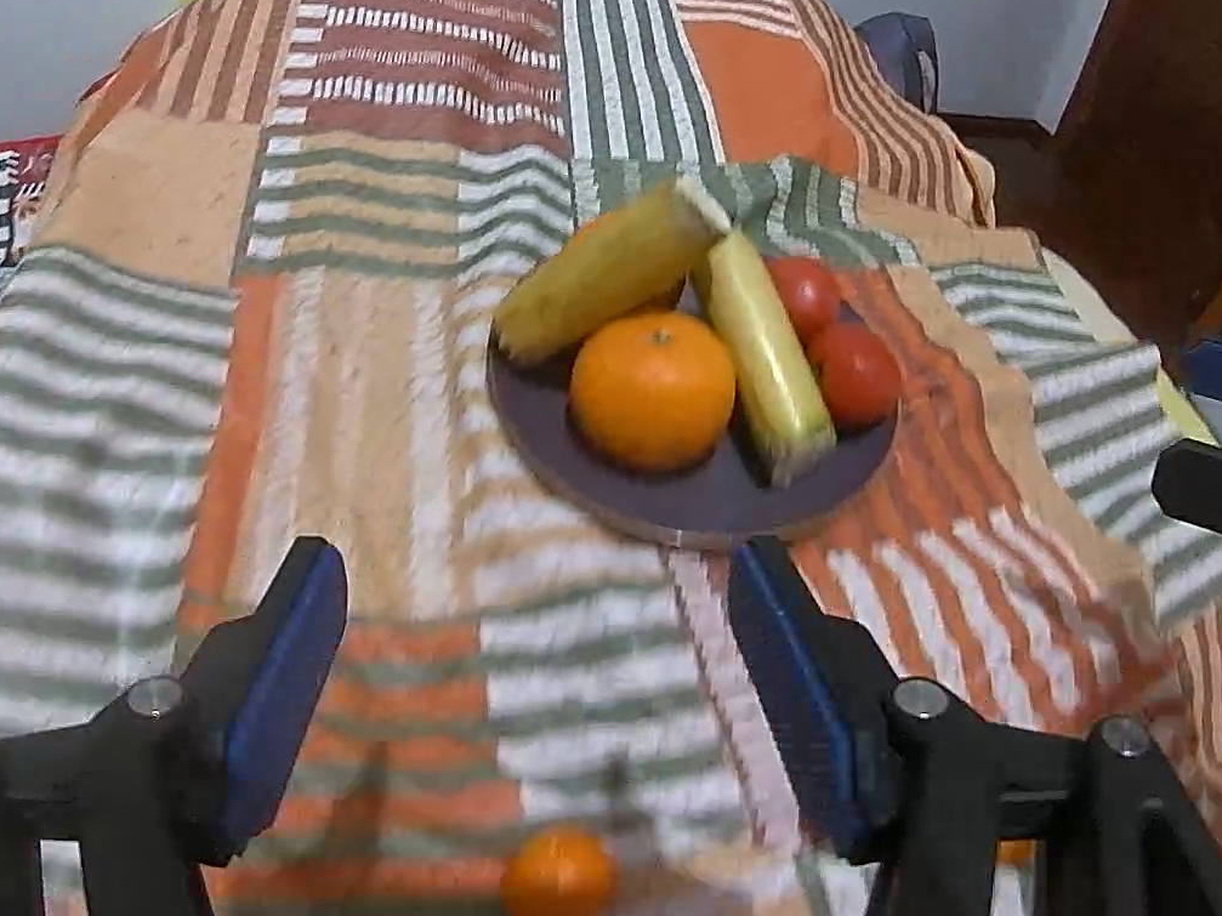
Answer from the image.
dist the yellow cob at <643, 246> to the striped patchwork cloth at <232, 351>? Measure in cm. 20.2 cm.
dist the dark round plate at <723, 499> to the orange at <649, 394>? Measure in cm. 5.7 cm.
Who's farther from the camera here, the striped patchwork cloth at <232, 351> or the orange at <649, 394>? The striped patchwork cloth.
